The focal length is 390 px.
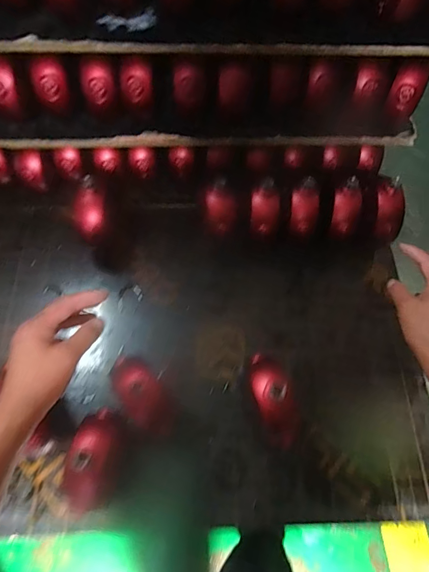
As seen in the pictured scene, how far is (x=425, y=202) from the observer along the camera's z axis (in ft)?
5.67

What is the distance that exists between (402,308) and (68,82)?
0.62 meters

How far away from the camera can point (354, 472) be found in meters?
0.65

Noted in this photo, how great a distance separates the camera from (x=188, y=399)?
2.220 feet

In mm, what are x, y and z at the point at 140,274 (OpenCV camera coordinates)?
(-149, -23, 802)

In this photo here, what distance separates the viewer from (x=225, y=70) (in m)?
0.64

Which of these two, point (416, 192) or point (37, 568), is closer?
point (37, 568)

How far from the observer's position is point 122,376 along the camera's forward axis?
58.0 centimetres

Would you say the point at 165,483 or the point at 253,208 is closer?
the point at 165,483

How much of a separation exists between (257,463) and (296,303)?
0.998 feet

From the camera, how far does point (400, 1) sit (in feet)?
1.77

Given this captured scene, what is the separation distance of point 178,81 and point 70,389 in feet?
1.81

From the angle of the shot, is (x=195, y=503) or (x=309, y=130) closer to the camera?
(x=195, y=503)

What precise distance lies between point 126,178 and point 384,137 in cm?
51.3

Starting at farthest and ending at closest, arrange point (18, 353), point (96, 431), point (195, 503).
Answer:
point (195, 503)
point (96, 431)
point (18, 353)

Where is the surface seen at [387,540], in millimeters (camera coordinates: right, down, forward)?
(538, 789, 1228)

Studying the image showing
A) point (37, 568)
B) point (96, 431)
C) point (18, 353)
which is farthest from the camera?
point (37, 568)

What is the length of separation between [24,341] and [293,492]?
1.637 ft

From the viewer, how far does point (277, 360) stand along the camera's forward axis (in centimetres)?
73.7

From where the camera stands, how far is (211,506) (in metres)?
0.63

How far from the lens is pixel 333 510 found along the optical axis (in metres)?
0.63

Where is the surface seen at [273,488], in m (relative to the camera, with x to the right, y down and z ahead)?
(0.095, 0.328, 0.641)

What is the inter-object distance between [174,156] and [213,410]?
50.2 cm
